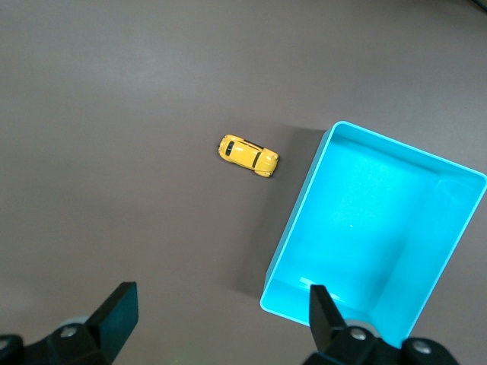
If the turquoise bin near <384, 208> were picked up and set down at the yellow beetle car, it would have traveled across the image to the left.
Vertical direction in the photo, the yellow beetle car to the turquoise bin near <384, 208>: down.
